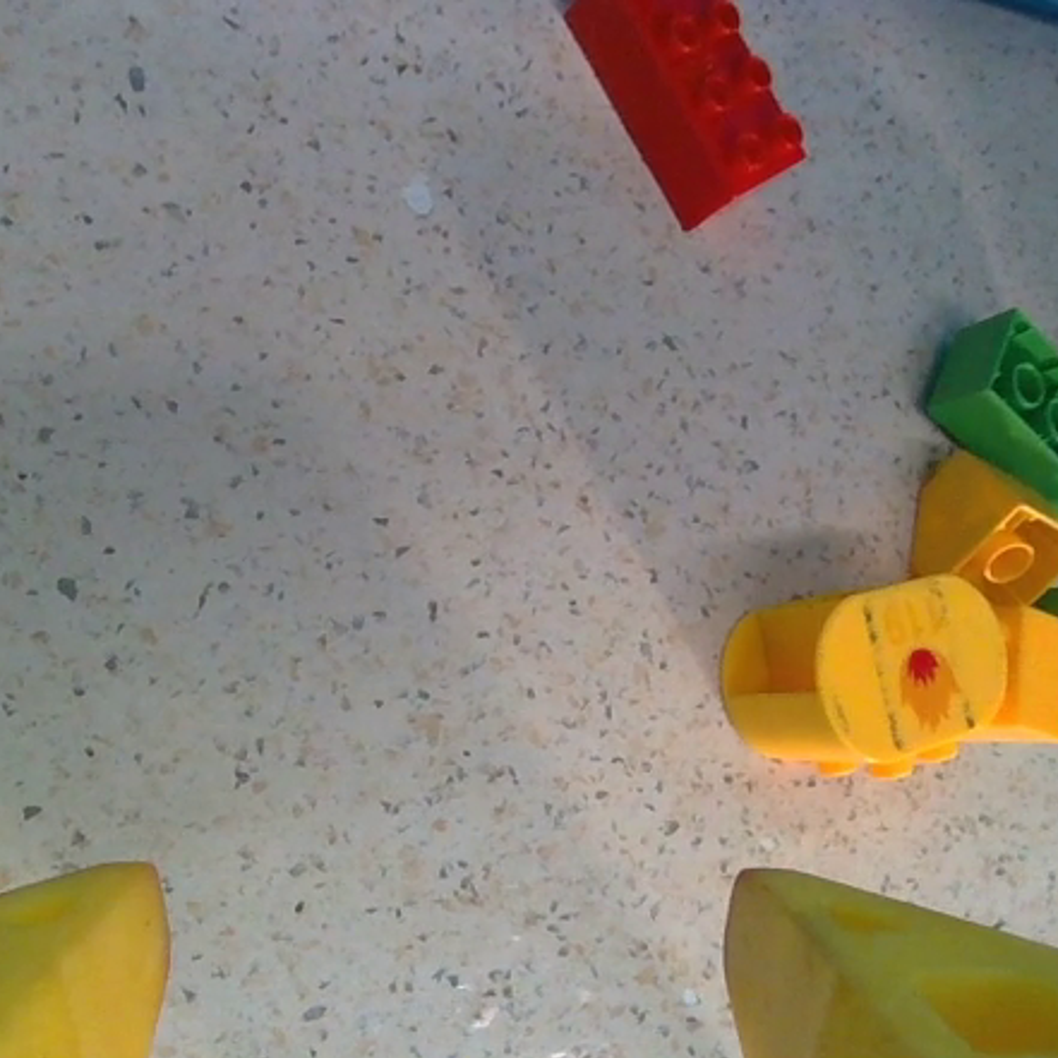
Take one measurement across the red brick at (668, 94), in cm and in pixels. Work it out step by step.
Physical size ≈ 3.7 cm
Opposite edges: (622, 120), (750, 48)
Apparent size = sqrt((750 - 622)^2 + (120 - 48)^2) = 147 px
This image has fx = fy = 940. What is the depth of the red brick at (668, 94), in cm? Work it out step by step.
Depth = focal length * physical size / apparent size = 940 * 3.7 / 147 = 23.7 cm
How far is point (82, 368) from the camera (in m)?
0.177
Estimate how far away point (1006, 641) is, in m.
0.232
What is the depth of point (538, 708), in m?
0.207
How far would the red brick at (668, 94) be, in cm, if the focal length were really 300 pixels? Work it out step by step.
Depth = focal length * physical size / apparent size = 300 * 3.7 / 147 = 7.6 cm
